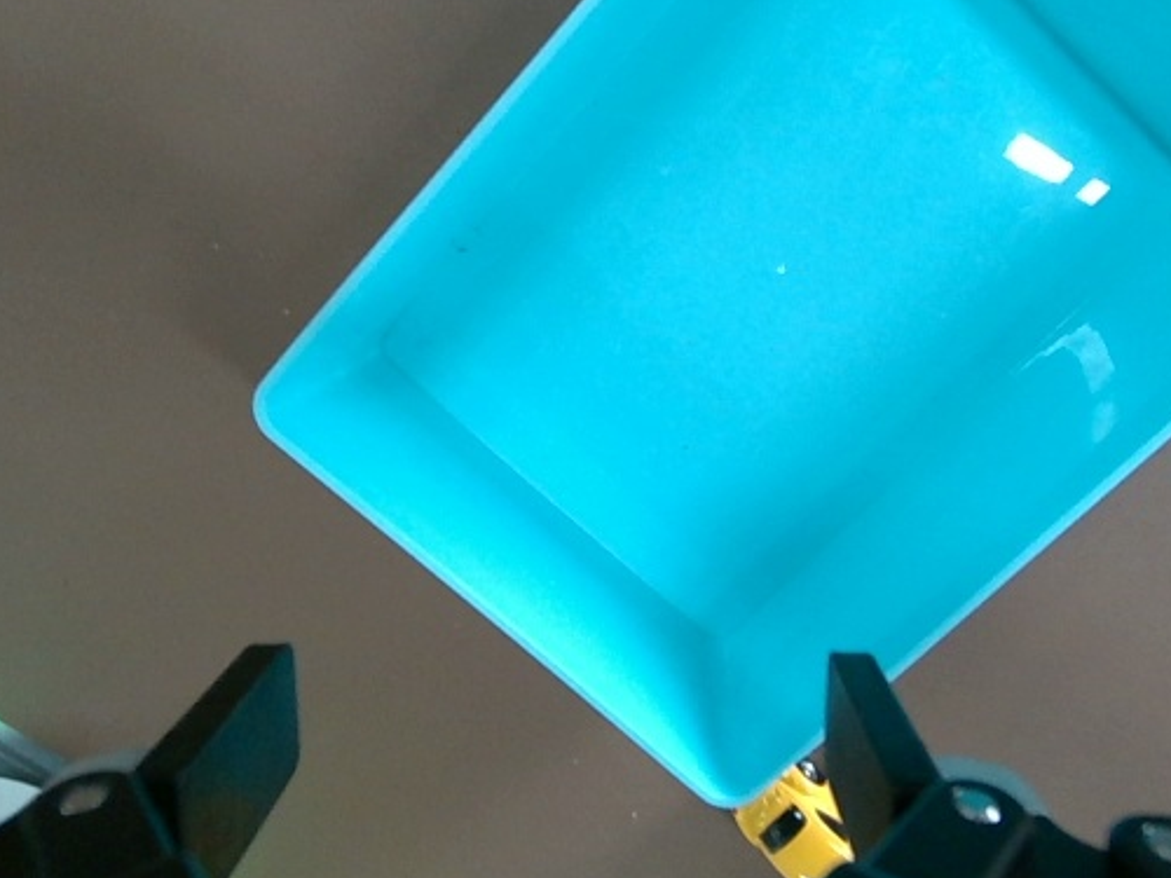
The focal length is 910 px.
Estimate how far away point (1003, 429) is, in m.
0.374
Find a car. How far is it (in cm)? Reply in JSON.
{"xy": [795, 822], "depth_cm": 43.1}
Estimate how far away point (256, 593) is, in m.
0.451
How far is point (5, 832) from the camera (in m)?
0.101
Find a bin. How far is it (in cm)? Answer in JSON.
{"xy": [577, 642], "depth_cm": 35.2}
